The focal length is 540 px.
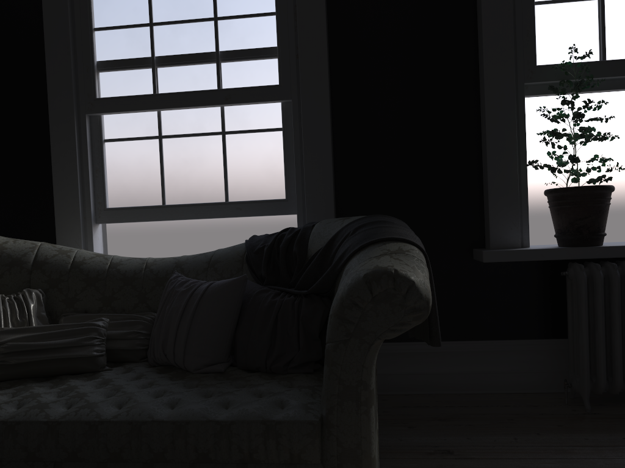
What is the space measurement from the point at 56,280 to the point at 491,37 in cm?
287

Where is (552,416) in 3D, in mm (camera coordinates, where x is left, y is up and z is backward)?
(-1310, -941, -2960)

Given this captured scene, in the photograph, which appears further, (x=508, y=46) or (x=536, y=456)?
(x=508, y=46)

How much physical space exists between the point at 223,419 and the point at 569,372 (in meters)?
2.24

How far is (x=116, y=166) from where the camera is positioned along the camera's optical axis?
362 cm

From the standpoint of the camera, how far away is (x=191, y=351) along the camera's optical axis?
2.46 meters

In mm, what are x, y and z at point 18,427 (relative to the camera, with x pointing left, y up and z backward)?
(1093, -679, -2008)

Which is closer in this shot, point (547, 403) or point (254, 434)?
point (254, 434)

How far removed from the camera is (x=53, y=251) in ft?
10.1

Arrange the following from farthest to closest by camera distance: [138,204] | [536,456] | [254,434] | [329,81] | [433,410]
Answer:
[138,204] > [329,81] > [433,410] > [536,456] > [254,434]

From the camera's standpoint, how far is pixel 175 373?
2.47 m

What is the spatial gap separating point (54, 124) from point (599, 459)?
3.62 metres

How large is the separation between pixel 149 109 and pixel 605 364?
10.3ft

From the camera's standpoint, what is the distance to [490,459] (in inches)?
96.8

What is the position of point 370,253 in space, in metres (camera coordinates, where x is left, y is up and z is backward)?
(-0.22, -0.03, -2.09)

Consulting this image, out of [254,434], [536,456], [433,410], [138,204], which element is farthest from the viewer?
[138,204]

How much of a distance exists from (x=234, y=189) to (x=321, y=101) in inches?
31.3

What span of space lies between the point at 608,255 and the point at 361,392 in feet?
6.51

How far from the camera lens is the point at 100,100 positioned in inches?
139

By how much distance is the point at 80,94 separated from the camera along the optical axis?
3541 mm

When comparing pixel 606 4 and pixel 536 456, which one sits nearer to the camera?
pixel 536 456

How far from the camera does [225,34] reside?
3.45 meters

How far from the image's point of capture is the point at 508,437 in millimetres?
2699
